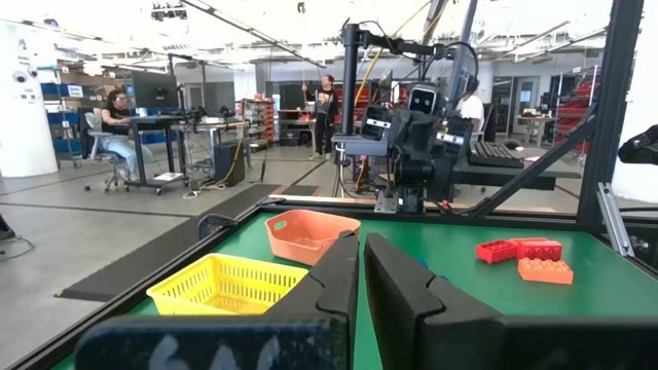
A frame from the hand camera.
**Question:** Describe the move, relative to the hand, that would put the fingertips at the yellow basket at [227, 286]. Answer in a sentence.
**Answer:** The move is 15.8 centimeters left, 23.3 centimeters down and 29.5 centimeters forward.

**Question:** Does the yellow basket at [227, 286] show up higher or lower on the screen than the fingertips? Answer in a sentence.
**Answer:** In the picture, the yellow basket at [227, 286] appears lower than the fingertips.

